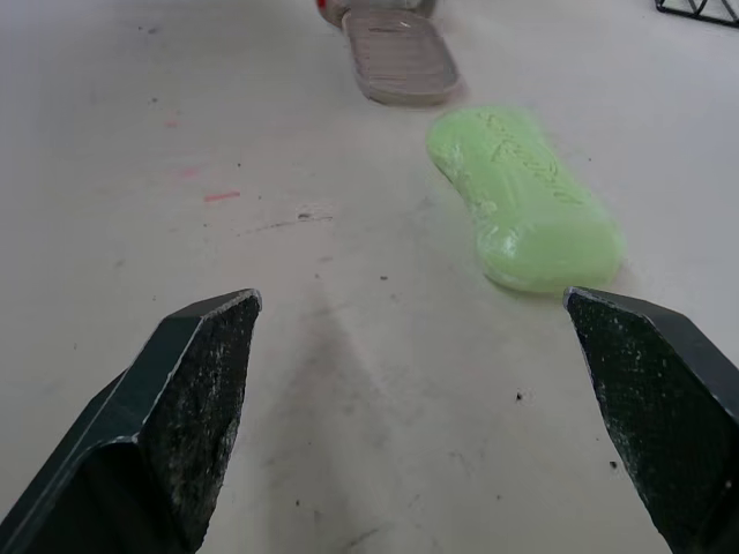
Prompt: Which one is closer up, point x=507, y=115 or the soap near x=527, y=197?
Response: The soap near x=527, y=197.

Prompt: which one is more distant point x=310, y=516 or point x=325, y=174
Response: Point x=325, y=174.

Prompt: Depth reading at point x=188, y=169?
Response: 6.7 inches.

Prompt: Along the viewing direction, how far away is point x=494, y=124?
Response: 6.7 inches.

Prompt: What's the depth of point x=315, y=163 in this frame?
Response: 7.2 inches.

